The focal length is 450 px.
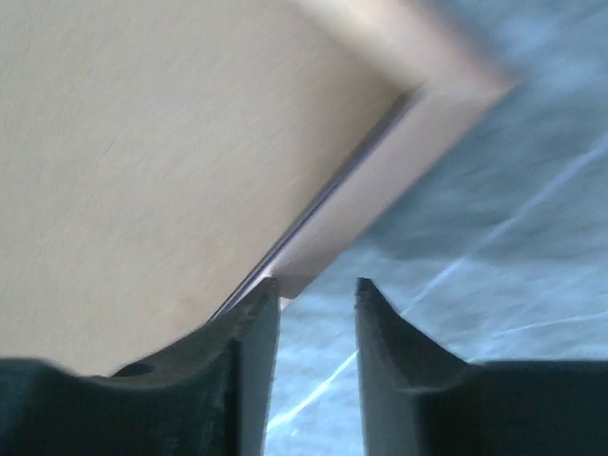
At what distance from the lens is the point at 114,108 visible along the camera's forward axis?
143 millimetres

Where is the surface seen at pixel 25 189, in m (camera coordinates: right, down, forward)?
(-0.101, -0.014, 0.168)

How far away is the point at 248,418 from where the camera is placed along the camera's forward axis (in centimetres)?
8.7

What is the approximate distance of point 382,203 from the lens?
5.51 inches

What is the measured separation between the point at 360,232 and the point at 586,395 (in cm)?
11.7

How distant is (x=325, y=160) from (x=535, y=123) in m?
0.06

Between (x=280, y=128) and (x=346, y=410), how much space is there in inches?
5.86

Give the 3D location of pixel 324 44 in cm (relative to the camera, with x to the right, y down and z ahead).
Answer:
(0.6, -4.9, 12.0)

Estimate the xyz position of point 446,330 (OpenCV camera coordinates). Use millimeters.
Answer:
(57, 41, 176)

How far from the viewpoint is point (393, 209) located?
0.15 m

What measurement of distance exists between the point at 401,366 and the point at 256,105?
8.9cm

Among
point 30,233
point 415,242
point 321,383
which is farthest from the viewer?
point 321,383

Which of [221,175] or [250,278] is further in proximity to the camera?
[250,278]

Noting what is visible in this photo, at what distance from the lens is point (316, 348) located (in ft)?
0.65

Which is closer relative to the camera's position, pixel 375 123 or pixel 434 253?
pixel 375 123

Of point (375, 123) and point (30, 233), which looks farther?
point (30, 233)

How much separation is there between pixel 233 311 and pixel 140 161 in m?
0.07

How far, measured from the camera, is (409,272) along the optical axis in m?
0.16

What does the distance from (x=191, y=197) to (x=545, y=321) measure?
13.9cm

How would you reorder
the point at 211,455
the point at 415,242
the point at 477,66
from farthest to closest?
1. the point at 415,242
2. the point at 477,66
3. the point at 211,455

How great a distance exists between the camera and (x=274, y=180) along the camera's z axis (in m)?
0.15

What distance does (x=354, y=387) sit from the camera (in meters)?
0.21

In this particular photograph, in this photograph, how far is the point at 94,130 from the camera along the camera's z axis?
0.15 m
